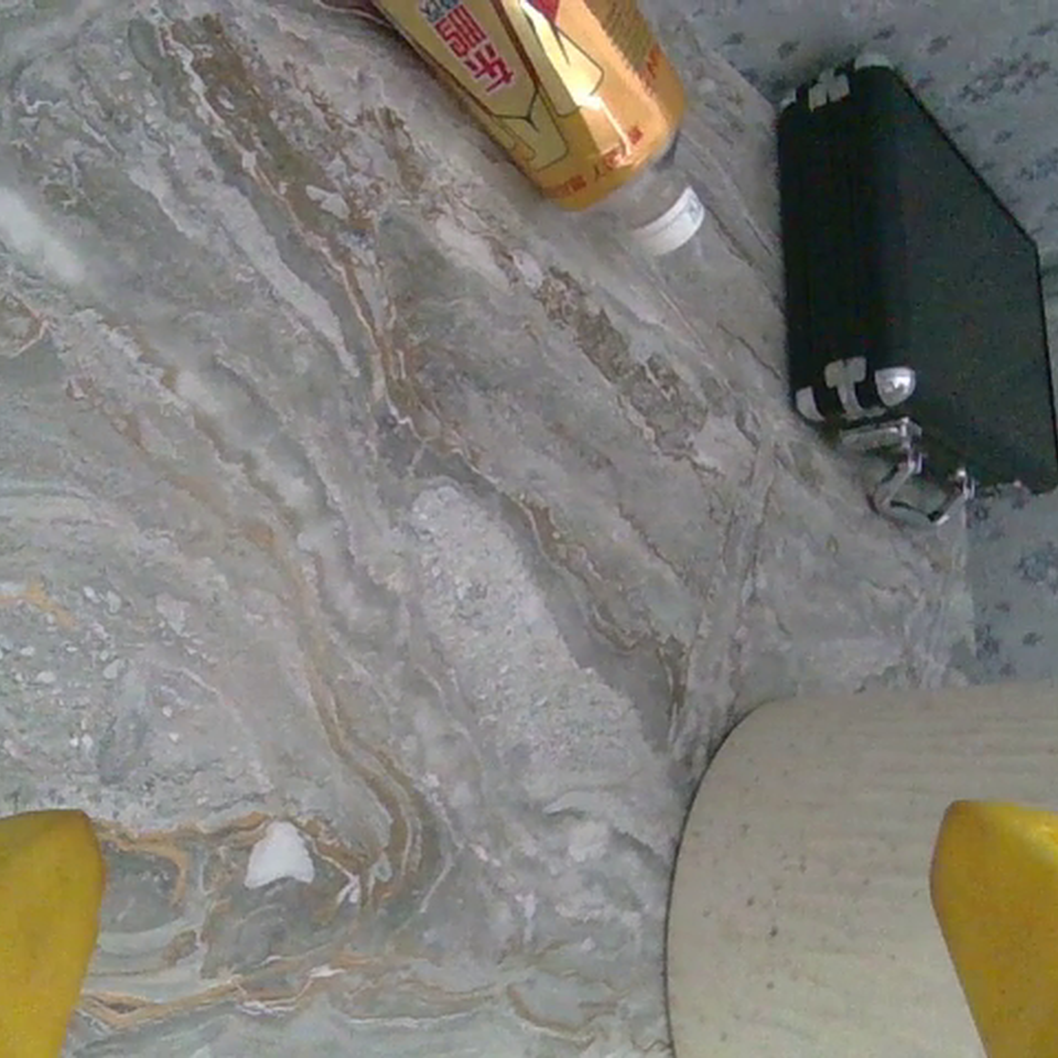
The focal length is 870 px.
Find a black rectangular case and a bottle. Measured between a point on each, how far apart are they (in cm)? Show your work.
Black rectangular case: pixel (918, 331), depth: about 45.9 cm
Bottle: pixel (569, 82), depth: about 29.4 cm
Gap in the image plane: about 20.5 cm
Depth gap = 45.9 - 29.4 = 16.5 cm
Total distance = sqrt(gap in the image plane^2 + depth gap^2) = sqrt(20.5^2 + 16.5^2) = 26.3 cm
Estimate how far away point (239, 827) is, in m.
0.236
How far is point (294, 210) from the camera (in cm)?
27.3
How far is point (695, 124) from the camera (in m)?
0.454
